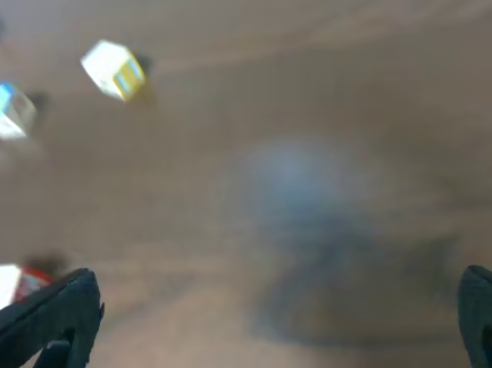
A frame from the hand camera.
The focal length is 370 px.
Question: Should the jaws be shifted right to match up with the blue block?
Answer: No.

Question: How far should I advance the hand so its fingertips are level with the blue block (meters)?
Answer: 0.209m.

